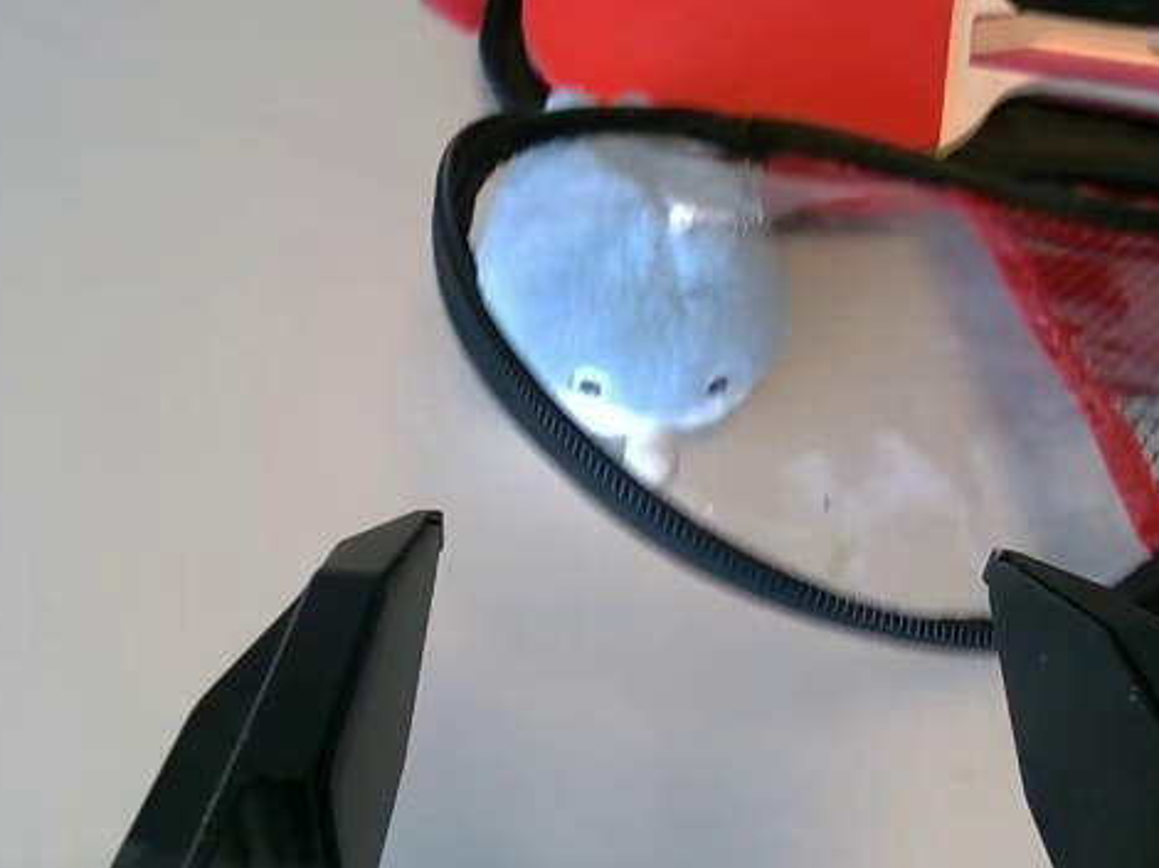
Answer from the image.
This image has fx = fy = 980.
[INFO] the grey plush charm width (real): 8.0 centimeters
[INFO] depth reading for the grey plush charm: 22.8 centimeters
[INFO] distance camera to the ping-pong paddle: 32.5 centimeters
